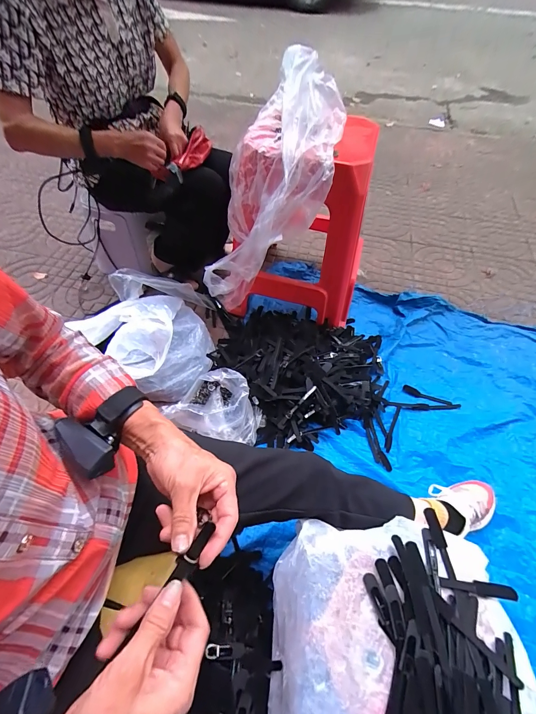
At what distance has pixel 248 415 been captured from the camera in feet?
2.661

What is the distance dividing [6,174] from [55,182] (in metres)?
0.325

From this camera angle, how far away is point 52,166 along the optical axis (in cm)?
147.5

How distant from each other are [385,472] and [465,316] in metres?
0.686

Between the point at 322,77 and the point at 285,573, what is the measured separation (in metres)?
1.036

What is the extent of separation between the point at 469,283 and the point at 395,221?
484 millimetres

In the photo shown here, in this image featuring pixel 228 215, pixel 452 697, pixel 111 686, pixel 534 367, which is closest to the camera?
pixel 111 686

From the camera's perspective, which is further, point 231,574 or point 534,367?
point 534,367

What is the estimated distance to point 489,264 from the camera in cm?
134.3

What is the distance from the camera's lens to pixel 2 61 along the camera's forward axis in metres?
0.612

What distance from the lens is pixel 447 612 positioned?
16.67 inches

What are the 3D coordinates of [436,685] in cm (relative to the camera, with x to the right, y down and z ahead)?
(20.4, 39.7, 37.7)

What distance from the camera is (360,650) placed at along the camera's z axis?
0.408m

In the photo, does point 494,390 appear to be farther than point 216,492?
Yes

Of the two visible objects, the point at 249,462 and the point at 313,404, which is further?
the point at 313,404

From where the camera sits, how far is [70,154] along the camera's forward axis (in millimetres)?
711

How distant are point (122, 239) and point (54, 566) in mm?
998

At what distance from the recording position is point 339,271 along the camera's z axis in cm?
89.3

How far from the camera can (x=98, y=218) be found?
984mm

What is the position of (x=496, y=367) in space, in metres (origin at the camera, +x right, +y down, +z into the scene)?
(0.740, 0.035, 1.011)

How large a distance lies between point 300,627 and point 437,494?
432mm

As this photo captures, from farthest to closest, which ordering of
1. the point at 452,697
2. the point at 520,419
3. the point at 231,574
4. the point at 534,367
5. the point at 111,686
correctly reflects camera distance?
the point at 534,367 → the point at 520,419 → the point at 231,574 → the point at 452,697 → the point at 111,686

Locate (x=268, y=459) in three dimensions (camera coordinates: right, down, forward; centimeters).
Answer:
(0.0, 16.1, 48.7)
